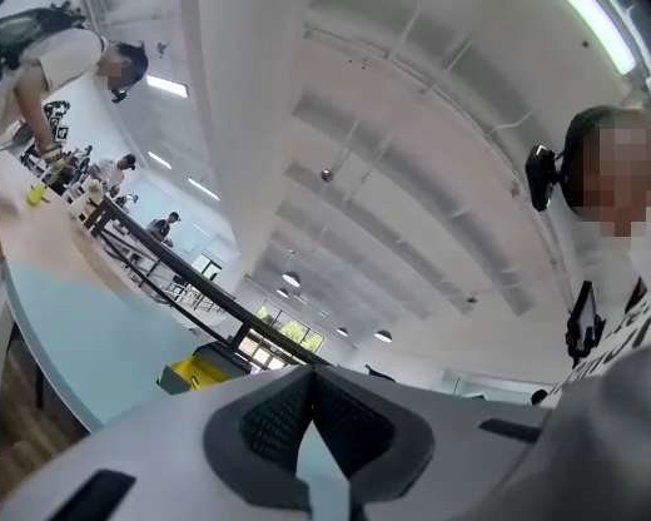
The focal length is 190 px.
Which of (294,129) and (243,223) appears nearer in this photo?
(294,129)

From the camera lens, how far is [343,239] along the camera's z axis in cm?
484.6

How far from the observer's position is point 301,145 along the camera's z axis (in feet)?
10.366

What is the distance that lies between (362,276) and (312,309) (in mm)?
3057

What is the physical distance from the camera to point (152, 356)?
0.385 metres

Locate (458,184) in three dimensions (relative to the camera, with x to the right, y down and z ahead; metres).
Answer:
(1.849, -1.077, 2.298)

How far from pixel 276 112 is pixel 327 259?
13.299 ft

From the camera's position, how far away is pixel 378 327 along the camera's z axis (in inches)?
265.85

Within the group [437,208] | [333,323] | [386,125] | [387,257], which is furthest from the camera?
[333,323]

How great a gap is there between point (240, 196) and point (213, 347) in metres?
3.057

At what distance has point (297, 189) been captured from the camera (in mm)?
4209

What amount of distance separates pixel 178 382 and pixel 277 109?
3030mm

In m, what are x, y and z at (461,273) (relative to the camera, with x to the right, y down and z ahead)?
(2.841, 0.224, 3.529)

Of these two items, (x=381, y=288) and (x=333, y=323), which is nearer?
(x=381, y=288)

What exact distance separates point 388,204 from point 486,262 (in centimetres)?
203.6

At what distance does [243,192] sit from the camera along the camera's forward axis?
10.073 ft

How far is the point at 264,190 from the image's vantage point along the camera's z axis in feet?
12.209

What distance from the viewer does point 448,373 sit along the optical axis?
14.700 ft

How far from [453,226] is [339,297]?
4763 mm

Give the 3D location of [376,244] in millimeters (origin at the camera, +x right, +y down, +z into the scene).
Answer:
(1173, -371, 4345)

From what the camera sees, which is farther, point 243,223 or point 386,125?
point 243,223

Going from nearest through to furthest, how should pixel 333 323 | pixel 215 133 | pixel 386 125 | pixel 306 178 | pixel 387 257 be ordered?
pixel 215 133
pixel 386 125
pixel 306 178
pixel 387 257
pixel 333 323

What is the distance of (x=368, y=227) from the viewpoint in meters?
3.960
